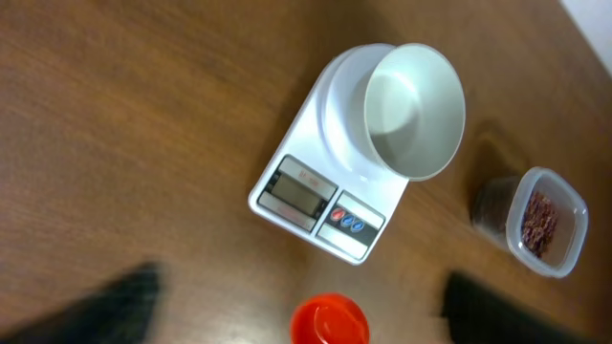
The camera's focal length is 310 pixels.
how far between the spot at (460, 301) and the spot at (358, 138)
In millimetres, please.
207 millimetres

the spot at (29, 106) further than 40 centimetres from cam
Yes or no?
no

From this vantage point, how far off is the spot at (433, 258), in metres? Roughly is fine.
0.42 metres

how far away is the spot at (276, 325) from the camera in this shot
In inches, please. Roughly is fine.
13 inches

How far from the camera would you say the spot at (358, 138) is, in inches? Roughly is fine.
11 inches

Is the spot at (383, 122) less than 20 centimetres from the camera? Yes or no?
no

